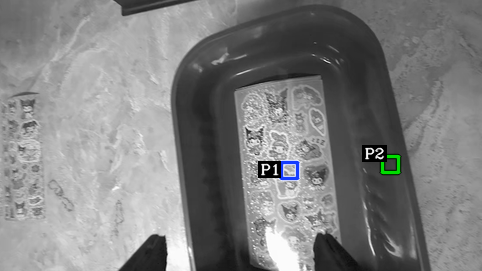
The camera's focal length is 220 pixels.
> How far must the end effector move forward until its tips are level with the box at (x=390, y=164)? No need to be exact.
around 7 centimeters
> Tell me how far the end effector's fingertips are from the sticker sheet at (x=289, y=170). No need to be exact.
around 13 centimeters
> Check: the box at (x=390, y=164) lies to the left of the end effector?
nope
